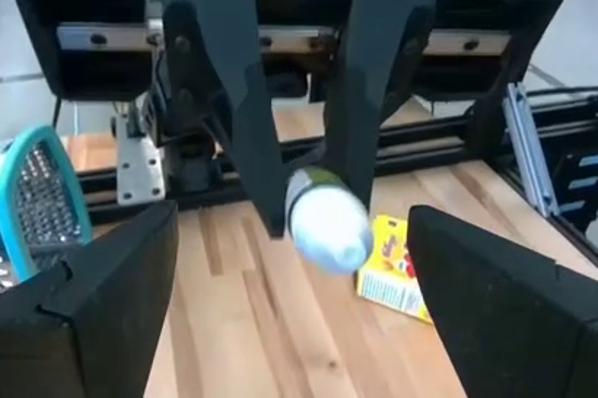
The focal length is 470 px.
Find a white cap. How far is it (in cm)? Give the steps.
Pixel: (330, 223)
Edges: (306, 258), (357, 200)
Size in the image = sqrt((357 - 306)^2 + (258 - 200)^2) = 77 px
Real size: about 1.7 cm
Depth = focal length * real size / size in the image = 470 * 1.7 / 77 = 10.4 cm
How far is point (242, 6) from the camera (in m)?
0.147
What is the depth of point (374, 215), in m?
0.509
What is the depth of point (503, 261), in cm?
7.5
